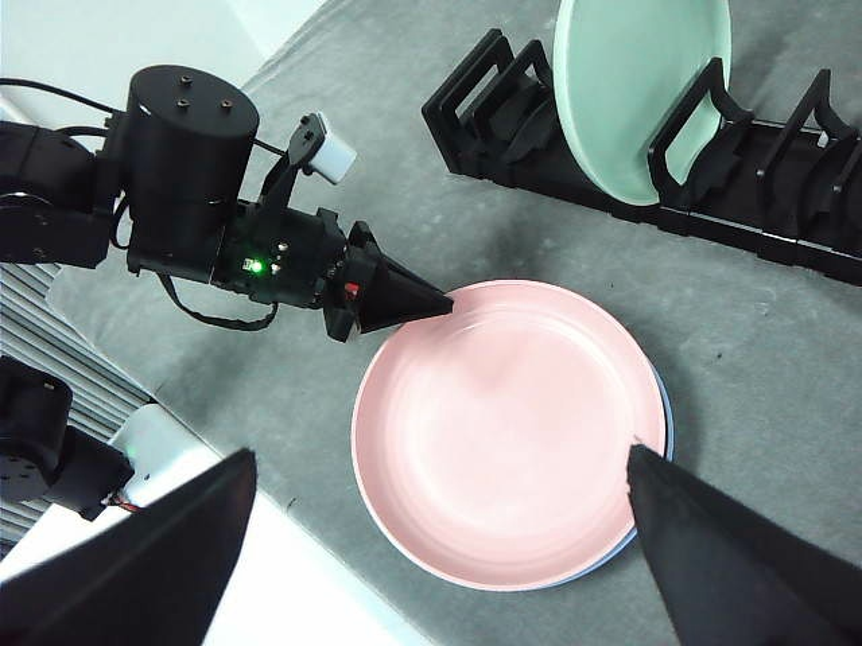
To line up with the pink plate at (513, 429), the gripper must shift right.
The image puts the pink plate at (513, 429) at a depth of 428mm.
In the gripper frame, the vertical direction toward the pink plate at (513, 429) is down.
